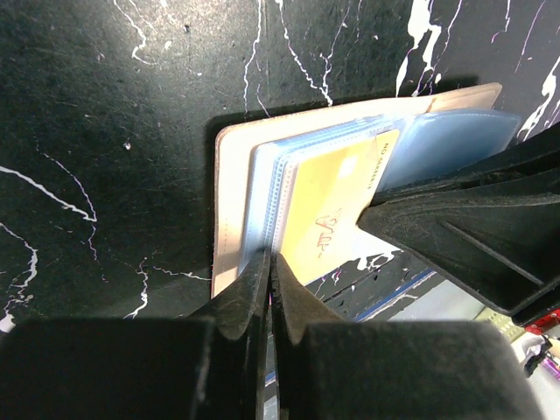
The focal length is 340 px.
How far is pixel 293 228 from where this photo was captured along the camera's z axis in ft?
0.462

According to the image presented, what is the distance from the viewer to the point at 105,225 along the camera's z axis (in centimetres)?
10.7

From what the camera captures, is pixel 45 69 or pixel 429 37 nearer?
pixel 45 69

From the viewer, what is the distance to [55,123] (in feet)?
0.270

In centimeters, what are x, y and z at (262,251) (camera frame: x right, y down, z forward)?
(-0.5, 1.6, 13.7)

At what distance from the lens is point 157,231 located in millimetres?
120

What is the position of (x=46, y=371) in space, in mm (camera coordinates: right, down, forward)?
(-21, 14, 31)

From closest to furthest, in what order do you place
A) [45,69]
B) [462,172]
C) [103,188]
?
1. [45,69]
2. [103,188]
3. [462,172]

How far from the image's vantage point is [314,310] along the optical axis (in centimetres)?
8.2

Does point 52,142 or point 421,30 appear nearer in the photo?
point 52,142

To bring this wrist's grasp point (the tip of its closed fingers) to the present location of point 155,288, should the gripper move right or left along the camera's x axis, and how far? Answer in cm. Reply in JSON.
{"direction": "left", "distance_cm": 4.6}

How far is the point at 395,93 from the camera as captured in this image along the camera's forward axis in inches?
5.67

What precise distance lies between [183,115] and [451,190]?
4.64 inches

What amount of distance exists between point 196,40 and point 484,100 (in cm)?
16.0

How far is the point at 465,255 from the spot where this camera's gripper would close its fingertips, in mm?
92

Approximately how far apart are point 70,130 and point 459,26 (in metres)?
0.150

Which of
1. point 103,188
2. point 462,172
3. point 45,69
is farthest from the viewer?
point 462,172

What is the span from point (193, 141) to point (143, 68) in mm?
26

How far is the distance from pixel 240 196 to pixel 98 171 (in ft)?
0.155

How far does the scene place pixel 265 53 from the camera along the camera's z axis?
101 millimetres

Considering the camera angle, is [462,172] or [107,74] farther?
[462,172]

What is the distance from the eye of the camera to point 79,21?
0.239ft

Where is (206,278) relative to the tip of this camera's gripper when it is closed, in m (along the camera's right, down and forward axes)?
(-0.028, 0.010, 0.003)

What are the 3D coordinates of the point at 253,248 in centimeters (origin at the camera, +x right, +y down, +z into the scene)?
(-0.8, 1.5, 14.2)

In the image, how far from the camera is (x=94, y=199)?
0.100 metres

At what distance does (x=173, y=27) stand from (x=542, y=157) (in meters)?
0.147

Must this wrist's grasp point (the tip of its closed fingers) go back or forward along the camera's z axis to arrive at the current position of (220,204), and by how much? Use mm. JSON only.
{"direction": "back", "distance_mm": 27}
